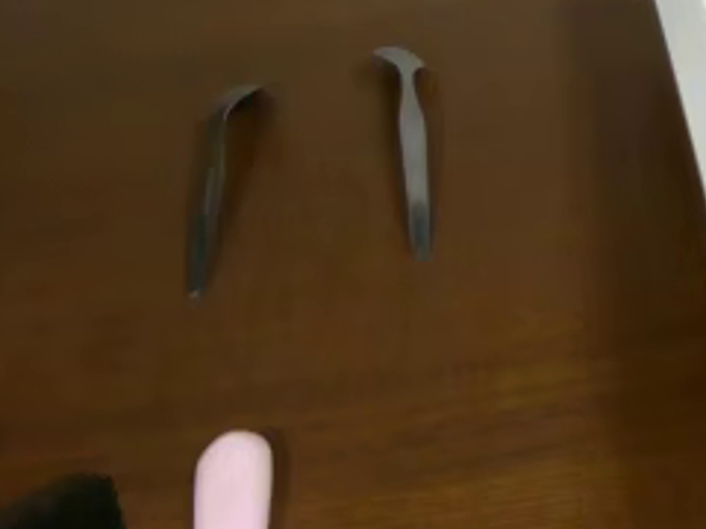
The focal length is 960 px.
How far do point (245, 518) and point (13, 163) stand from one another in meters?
0.242

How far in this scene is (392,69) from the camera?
1.435 feet

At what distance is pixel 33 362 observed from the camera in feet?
1.195

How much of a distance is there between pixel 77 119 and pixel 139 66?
0.044 m

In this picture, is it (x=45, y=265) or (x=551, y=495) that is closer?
(x=551, y=495)

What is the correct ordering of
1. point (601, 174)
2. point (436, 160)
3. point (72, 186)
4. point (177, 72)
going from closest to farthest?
point (601, 174) → point (436, 160) → point (72, 186) → point (177, 72)

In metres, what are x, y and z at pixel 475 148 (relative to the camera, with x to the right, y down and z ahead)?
(0.049, -0.046, 0.381)

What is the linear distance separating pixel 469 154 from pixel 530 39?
0.271ft

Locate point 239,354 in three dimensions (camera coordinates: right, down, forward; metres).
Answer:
(-0.035, 0.029, 0.338)

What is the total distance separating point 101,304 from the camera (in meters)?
0.375

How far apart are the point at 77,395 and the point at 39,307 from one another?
52mm

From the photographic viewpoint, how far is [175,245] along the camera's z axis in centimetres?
38.9

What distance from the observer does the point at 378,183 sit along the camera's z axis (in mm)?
382

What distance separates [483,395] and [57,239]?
19.7 centimetres

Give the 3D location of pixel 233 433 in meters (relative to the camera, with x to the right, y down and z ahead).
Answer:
(-0.033, 0.049, 0.304)

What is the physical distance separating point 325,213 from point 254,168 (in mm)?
48

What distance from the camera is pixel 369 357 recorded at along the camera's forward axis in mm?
320

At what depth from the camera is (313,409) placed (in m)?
0.312

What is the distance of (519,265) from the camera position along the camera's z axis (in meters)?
0.330

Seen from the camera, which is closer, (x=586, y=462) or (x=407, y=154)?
(x=586, y=462)

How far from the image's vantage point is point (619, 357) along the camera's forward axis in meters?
0.290

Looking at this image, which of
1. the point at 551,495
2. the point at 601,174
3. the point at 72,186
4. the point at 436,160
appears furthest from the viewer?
the point at 72,186
